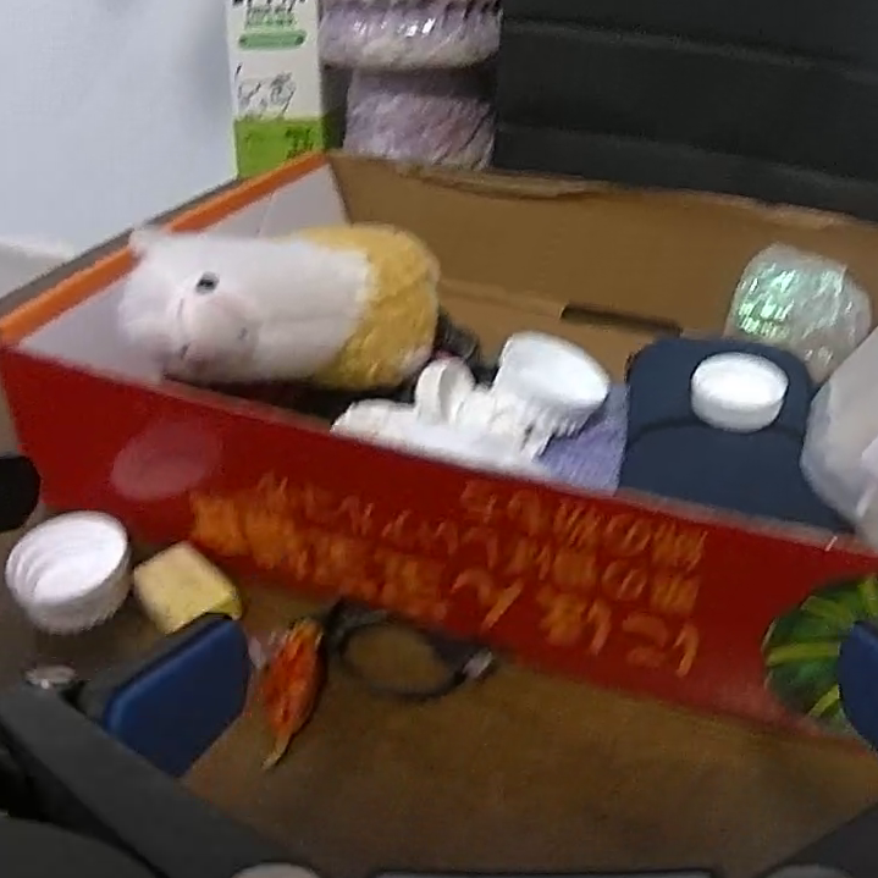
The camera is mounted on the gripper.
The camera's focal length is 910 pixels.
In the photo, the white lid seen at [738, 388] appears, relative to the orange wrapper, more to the right.
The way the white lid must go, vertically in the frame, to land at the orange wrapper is down.
